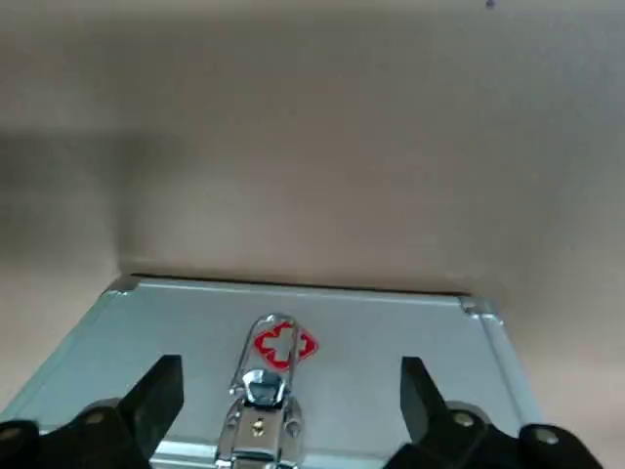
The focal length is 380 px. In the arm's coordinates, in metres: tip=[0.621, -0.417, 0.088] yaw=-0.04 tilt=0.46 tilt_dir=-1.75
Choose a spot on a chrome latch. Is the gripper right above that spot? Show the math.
Chrome latch: pixel (261, 432)
Where the gripper would land: (311, 242)
Gap right in the image: about -0.011 m
Gap up in the image: about -0.018 m
Image right, in the arm's axes = (cos(yaw), sin(yaw)) = (cos(-0.04), sin(-0.04)) = (0.999, -0.040)
Image up, in the arm's axes = (-sin(yaw), cos(yaw)) = (0.040, 0.999)
Move = gap right * image right + gap up * image up = -0.011 * (0.999, -0.040) + (-0.018) * (0.040, 0.999) = (-0.012, -0.018) m
Target = tip + move = (0.621, -0.417) + (-0.012, -0.018) = (0.609, -0.435) m
Length of the move = sqrt((-0.012)^2 + (-0.018)^2) = 0.022 m
Lined up (within 0.02 m)? 0.022 >= 0.02, so no
